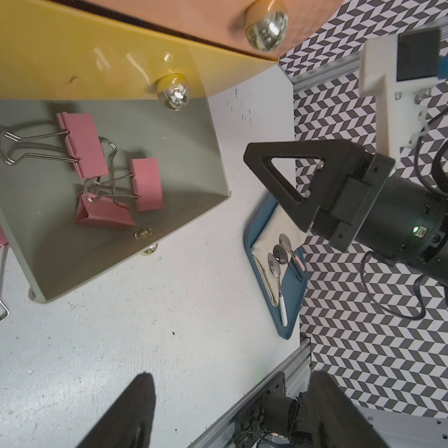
Question: Would the pink clip seen at (82, 139) mostly fit inside a crop of the image's left half?
[A] no
[B] yes
Answer: B

Question: Seen through the front of a slide of this image, which side holds the pink clip seen at (82, 139), right or left?
[A] right
[B] left
Answer: B

